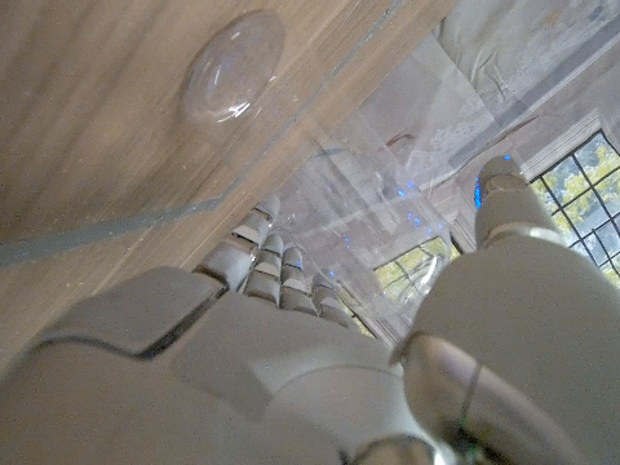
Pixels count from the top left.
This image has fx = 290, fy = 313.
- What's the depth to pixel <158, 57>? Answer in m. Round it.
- 0.11m.
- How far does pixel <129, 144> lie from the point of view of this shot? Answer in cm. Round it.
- I'd say 14cm.
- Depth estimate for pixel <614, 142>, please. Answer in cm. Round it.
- I'd estimate 43cm.
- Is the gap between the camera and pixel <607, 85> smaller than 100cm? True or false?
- True
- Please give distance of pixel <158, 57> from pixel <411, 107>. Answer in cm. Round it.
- About 47cm.
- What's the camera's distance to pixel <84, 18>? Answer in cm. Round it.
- It's roughly 8cm from the lens.
